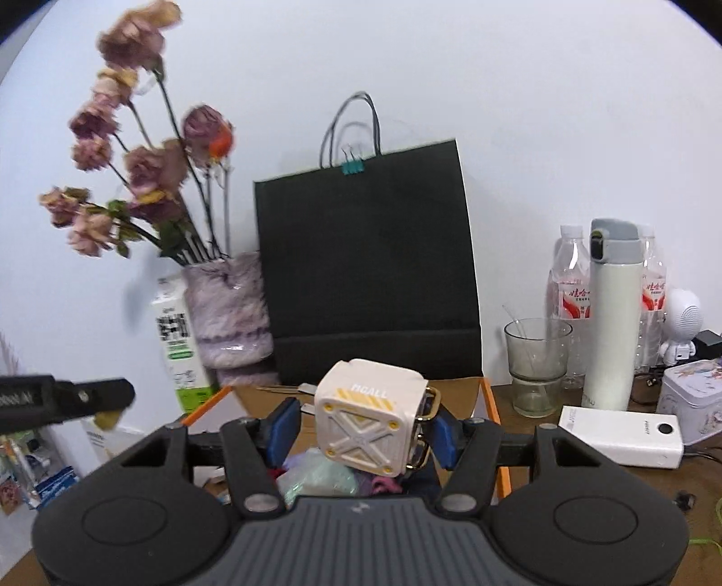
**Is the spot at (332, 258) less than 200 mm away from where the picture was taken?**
no

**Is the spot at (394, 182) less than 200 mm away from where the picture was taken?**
no

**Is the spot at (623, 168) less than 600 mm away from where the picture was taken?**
yes

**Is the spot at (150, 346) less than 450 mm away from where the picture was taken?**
no

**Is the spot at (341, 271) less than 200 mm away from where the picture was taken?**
no

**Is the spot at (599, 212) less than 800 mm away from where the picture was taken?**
yes

